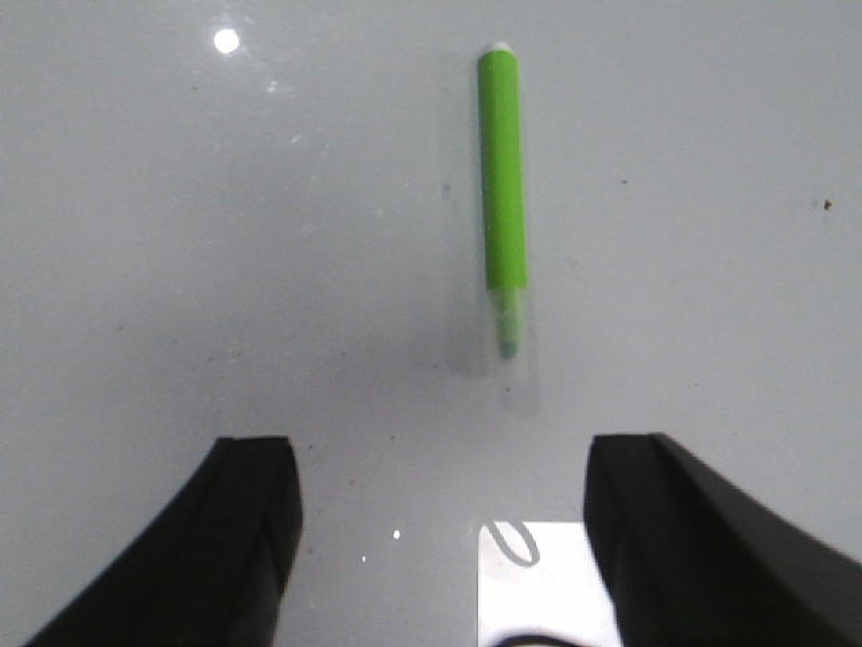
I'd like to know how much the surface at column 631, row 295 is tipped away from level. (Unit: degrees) Around 0°
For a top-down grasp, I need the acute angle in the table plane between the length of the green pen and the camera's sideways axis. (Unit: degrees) Around 89°
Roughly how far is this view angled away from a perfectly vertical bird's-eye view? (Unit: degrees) Around 7°
